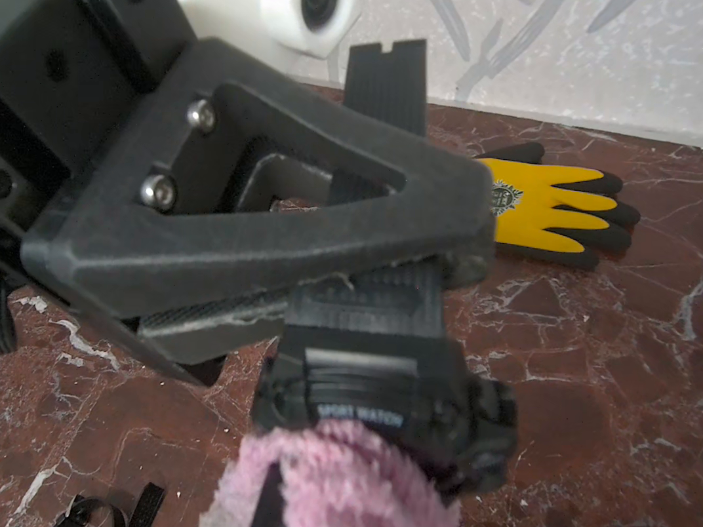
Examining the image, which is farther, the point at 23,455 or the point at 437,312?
the point at 23,455

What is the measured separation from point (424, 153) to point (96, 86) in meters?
0.072

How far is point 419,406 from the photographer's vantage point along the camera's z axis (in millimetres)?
78

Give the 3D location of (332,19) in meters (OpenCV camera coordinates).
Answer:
(-0.007, -0.083, 0.155)

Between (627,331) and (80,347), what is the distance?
52.8 centimetres

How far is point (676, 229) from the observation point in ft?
1.511

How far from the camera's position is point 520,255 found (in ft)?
1.514

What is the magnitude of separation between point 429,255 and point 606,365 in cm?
37.1

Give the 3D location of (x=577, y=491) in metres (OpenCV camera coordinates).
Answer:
(0.156, 0.148, 0.349)

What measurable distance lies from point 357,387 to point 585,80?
0.584m

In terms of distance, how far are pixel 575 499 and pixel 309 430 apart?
33.5 cm

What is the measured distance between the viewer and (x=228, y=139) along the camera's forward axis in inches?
4.08

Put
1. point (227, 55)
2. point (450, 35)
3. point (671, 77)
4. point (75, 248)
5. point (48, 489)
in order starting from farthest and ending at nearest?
point (450, 35), point (671, 77), point (48, 489), point (227, 55), point (75, 248)

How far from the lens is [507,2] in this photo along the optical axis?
1.706 feet

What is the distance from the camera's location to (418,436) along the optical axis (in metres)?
0.080

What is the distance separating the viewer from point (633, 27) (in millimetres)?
490

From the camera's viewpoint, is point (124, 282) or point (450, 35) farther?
point (450, 35)

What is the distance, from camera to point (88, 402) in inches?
16.61

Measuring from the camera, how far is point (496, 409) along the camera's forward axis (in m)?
0.087

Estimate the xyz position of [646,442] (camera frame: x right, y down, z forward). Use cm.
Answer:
(21.0, 11.9, 36.3)

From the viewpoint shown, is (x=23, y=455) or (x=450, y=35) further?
(x=450, y=35)

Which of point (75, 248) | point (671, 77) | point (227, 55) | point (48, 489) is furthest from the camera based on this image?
point (671, 77)

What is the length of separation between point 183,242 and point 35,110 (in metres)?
0.039
